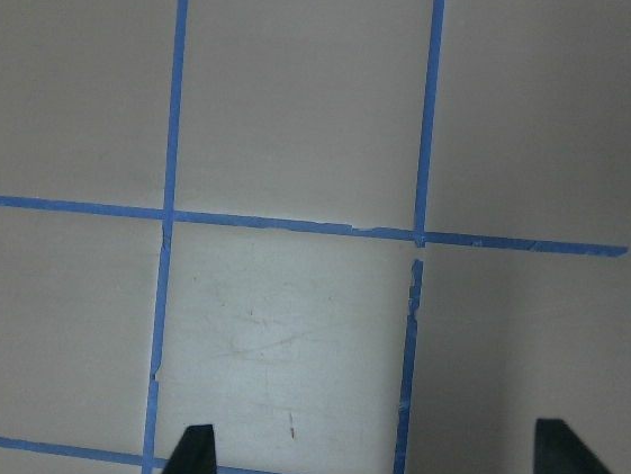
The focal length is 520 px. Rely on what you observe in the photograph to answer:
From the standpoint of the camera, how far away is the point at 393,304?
481mm

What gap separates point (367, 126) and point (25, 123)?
33.5 centimetres

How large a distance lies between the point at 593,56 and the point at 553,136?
0.258 feet

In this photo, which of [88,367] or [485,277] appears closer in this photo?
[485,277]

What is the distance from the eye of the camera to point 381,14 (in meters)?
0.483

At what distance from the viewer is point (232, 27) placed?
19.63 inches

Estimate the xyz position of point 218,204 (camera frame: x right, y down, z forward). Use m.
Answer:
(-0.092, -0.031, 0.500)

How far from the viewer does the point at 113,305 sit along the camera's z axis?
512mm

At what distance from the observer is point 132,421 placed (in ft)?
1.670

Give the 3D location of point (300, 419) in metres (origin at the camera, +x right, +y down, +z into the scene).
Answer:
(-0.014, 0.172, 0.491)

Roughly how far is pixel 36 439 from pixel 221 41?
0.429 meters

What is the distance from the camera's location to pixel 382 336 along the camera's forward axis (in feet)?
1.582

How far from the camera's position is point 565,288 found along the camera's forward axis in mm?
464

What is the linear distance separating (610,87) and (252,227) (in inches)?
13.70

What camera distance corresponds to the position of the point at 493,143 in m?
0.471

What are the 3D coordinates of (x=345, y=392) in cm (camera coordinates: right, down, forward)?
(2.8, 14.6, 48.6)

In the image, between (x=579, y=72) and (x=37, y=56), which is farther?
(x=37, y=56)

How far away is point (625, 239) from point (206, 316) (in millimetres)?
391

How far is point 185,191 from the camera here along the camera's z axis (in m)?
0.504

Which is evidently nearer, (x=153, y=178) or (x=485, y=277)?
(x=485, y=277)

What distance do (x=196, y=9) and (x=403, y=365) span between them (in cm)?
38.8
